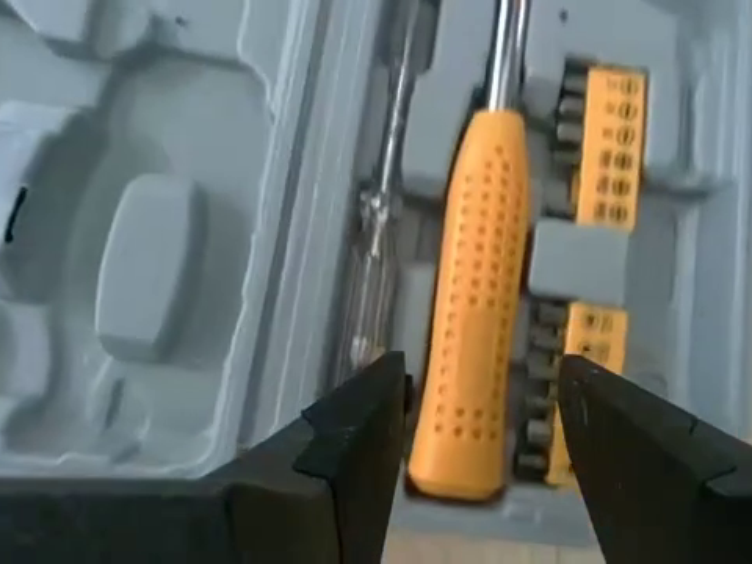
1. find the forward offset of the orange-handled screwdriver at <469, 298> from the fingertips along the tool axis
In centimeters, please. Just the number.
3
